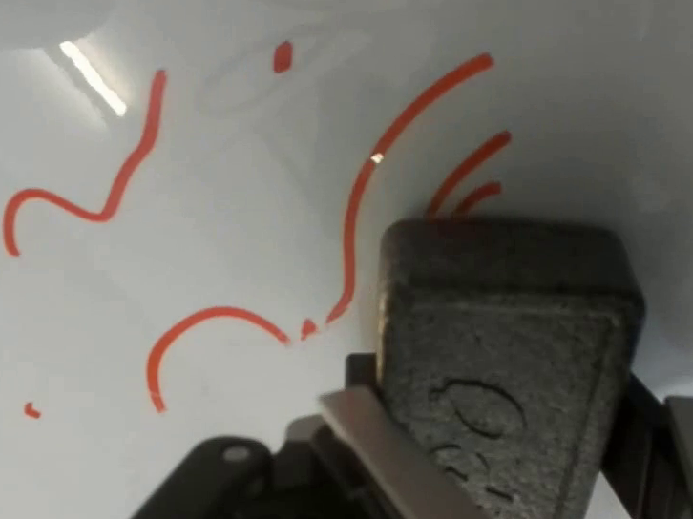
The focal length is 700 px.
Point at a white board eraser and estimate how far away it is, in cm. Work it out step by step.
Pixel: (508, 361)
Endpoints: (377, 378), (625, 388)
Span in pixels = √((625 − 377)² + (388 − 378)²) = 248 px
Real span ≈ 4.9 cm
Distance from the camera = focal length × real span ÷ span in pixels = 700 × 4.9 ÷ 248 = 13.8 cm
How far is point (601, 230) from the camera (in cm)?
14.9
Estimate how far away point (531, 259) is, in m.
0.14
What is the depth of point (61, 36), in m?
0.14
